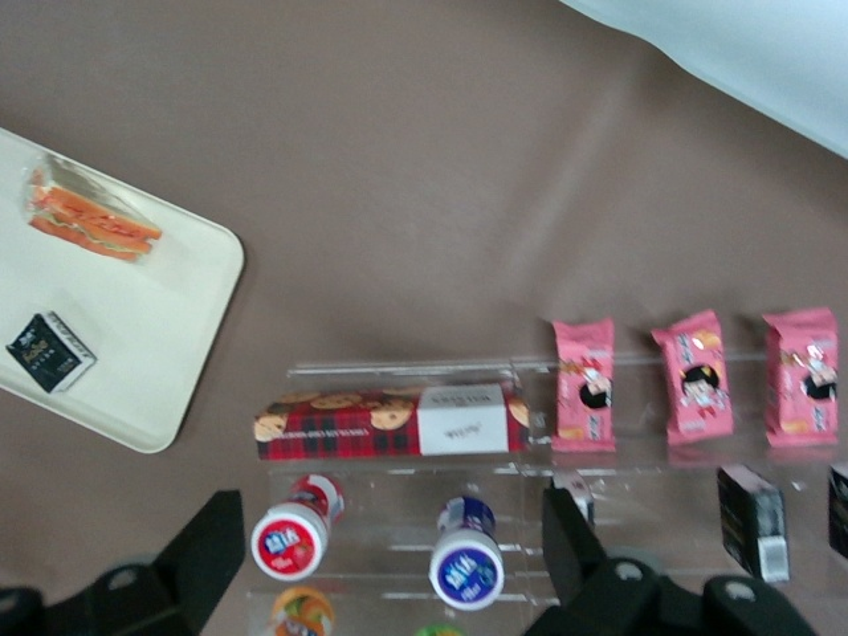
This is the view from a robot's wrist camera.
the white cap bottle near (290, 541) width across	52 mm
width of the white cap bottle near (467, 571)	50 mm
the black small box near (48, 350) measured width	74 mm
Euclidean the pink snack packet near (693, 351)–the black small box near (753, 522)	145 mm
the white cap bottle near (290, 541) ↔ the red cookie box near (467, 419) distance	166 mm
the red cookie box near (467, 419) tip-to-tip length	236 mm
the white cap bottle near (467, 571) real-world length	92 mm
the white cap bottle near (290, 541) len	90 mm
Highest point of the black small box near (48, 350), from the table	31 mm
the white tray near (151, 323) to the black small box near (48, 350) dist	106 mm
